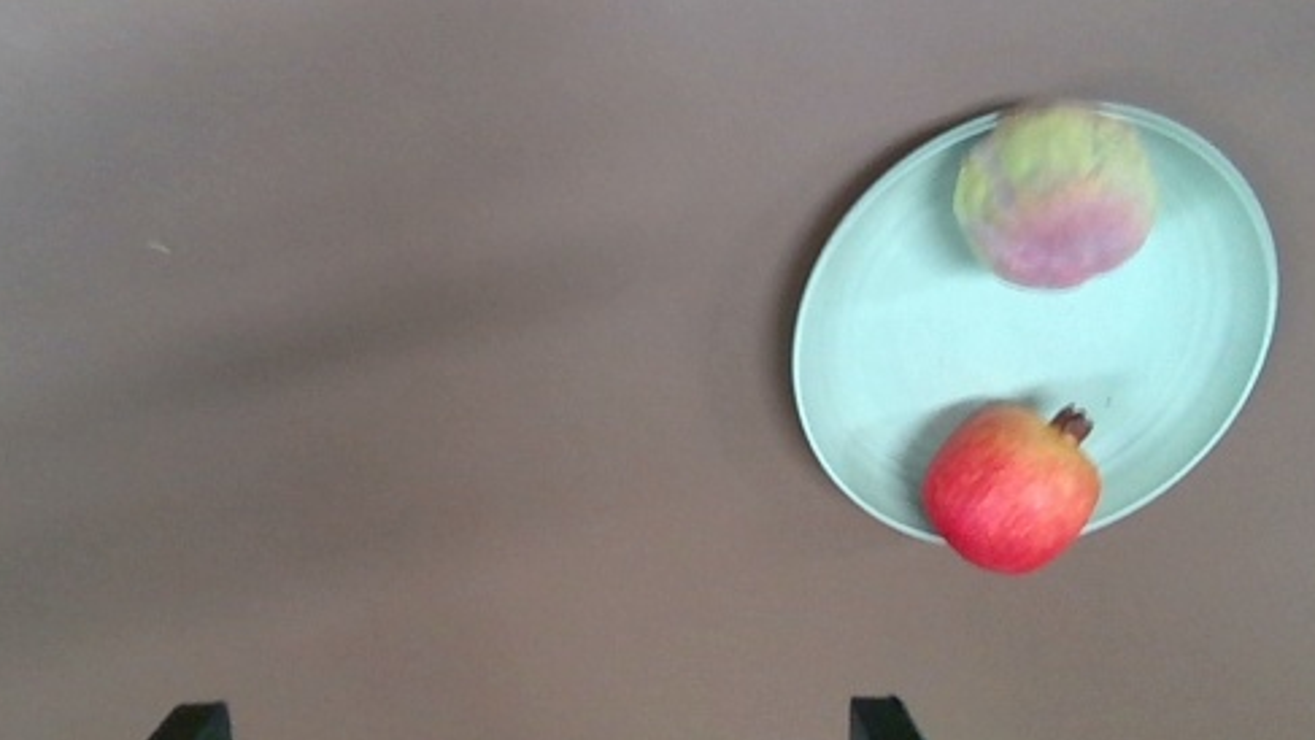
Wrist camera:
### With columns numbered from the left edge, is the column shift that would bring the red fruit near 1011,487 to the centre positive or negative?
Negative

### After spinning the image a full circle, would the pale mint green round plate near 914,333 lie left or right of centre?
Right

